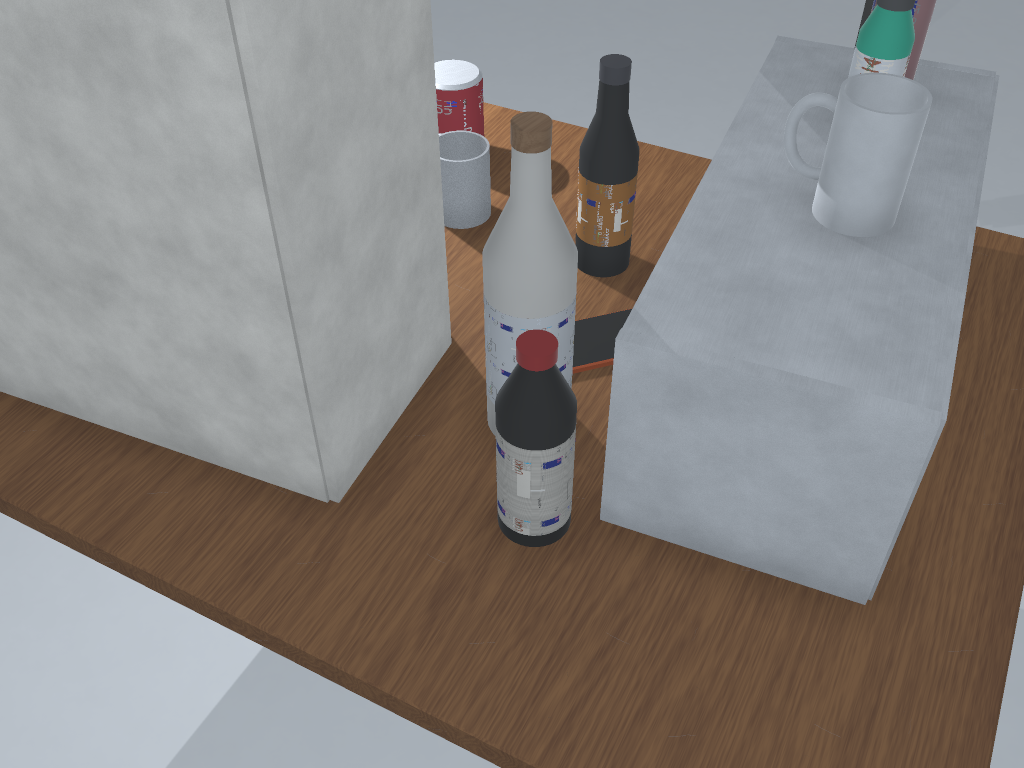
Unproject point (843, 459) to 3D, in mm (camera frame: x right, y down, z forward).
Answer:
(227, 52, 684)

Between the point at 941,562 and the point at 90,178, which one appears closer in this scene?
the point at 90,178

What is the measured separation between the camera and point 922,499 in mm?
846

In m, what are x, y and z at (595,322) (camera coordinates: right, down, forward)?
(0.084, -0.062, 1.006)

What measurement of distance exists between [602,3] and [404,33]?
3345mm

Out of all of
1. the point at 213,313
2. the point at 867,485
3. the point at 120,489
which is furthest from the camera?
the point at 120,489

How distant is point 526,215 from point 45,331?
42.8cm

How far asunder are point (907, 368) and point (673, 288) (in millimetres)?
172

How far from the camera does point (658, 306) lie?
0.72 m

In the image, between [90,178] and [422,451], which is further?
[422,451]

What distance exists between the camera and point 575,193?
119.4cm

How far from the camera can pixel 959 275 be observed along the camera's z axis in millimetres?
747

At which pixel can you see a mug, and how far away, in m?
(465, 178), 1.097 m

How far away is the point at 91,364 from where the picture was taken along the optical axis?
0.85 metres

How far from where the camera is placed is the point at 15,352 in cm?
89.1

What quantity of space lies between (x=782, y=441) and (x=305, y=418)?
1.182 feet

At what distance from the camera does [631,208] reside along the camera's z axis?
1.03 metres

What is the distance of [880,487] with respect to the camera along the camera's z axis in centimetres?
68.7
